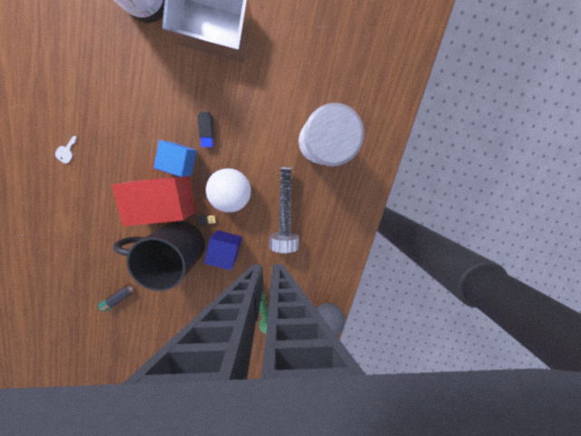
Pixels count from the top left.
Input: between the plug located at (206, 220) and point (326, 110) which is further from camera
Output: the plug located at (206, 220)
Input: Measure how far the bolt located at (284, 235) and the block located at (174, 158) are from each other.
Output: 7.7 in
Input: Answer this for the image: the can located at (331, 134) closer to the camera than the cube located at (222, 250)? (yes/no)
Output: yes
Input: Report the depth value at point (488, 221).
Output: 46.7 in
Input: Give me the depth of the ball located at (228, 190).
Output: 13.3 in
